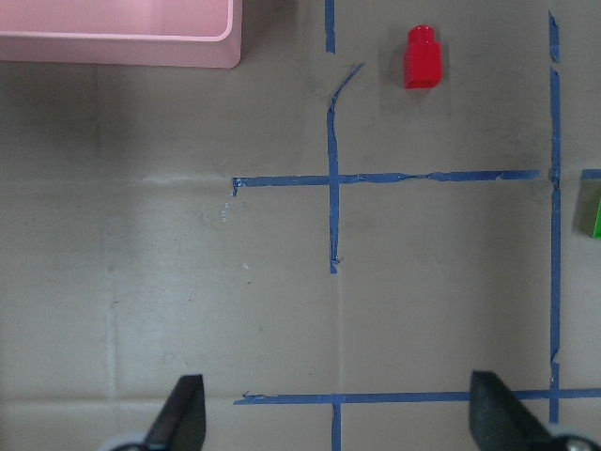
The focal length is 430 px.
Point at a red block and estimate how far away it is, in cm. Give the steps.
Pixel: (421, 57)
Opposite edges: (423, 24), (423, 88)
Span in pixels = 88 - 24 = 64 px
Actual span ≈ 6.3 cm
Depth = focal length × actual span / span in pixels = 430 × 6.3 / 64 = 42.3 cm
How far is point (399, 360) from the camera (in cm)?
47.9
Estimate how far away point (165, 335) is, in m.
0.481
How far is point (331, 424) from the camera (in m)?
0.483
